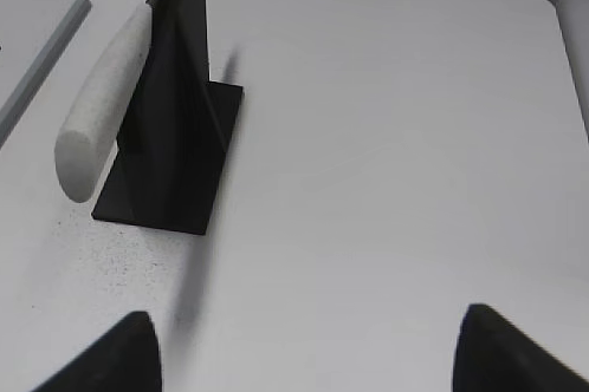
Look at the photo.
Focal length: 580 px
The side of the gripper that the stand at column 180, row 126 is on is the left.
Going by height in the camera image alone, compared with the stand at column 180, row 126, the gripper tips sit lower.
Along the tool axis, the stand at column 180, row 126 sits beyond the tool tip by 11.8 inches.
